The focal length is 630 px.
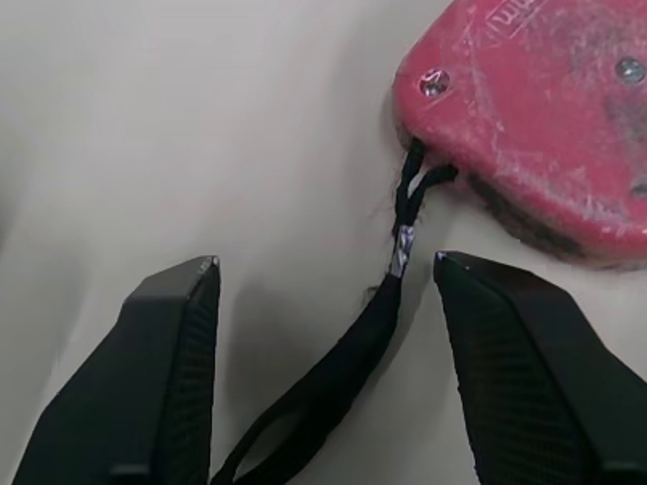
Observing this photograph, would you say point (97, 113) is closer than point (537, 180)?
No

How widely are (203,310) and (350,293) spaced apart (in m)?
0.024

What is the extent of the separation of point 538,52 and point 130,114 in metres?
0.070

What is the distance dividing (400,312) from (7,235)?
6.8 cm

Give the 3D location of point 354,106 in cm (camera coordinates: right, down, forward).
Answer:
(0.5, -2.4, 11.2)

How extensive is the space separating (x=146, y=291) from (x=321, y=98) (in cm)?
4.7

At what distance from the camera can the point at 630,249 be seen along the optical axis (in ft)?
0.303

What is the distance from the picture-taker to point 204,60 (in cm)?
11.7

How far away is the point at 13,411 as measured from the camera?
0.094 meters

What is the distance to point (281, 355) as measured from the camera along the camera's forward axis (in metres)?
0.100

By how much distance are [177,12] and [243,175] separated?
0.039 m

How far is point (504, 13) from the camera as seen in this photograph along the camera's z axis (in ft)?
0.331

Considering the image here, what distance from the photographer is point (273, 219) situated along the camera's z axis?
4.18 inches

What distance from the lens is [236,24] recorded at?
119 millimetres

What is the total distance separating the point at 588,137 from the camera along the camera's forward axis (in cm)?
9.5

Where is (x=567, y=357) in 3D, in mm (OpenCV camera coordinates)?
(28, 13, 75)

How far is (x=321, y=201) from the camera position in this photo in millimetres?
107

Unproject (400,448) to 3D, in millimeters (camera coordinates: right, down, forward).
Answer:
(11, 30, 94)

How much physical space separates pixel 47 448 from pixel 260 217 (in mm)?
54
